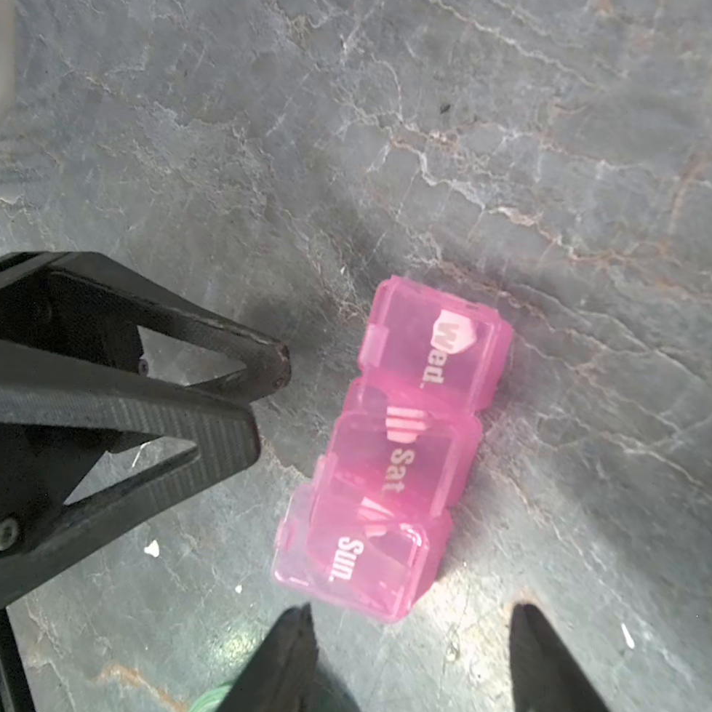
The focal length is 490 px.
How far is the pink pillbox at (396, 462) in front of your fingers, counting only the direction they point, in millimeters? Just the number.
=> 49
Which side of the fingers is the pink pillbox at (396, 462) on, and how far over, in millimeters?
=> left: 5
